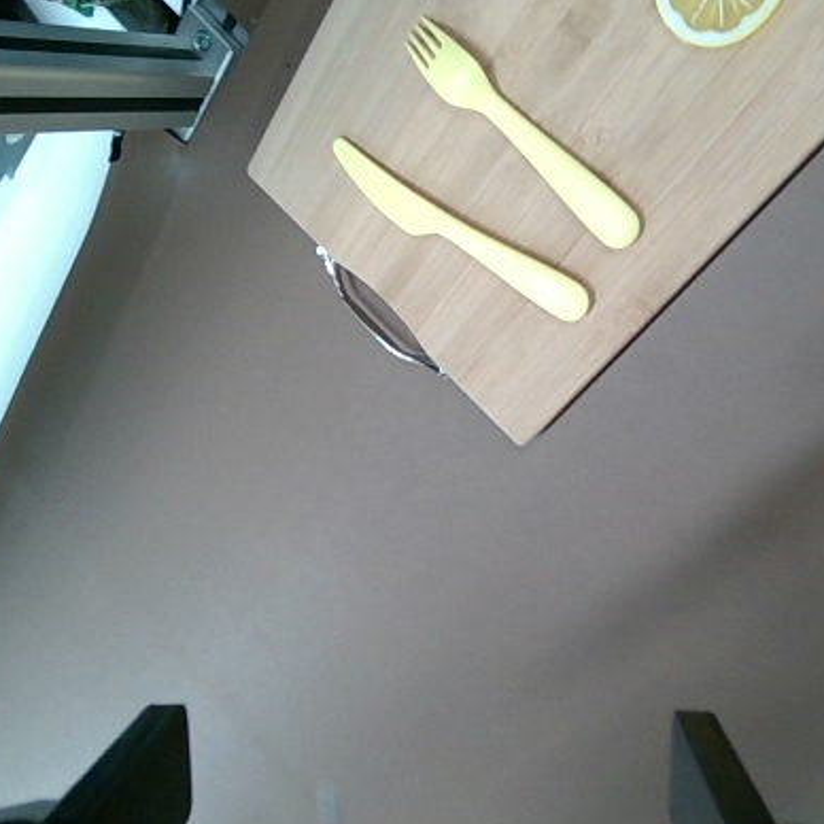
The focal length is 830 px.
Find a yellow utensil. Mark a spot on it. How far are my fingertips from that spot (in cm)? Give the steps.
Where the fingertips would meet: pixel (437, 727), depth ≈ 16.4 cm
Yellow utensil: pixel (451, 69), depth ≈ 41.6 cm
Ahead = object depth − fingertip depth = 41.6 − 16.4 = 25.2 cm
Right of the fingertips ≈ -1.0 cm
Down from the fingertips ≈ -24.2 cm
Total distance = √(ahead² + right² + down²) = √(25.2² + (-1.0)² + (-24.2)²) = 35.0 cm
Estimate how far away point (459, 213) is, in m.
0.447
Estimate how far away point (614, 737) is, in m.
0.536
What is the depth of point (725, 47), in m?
0.367
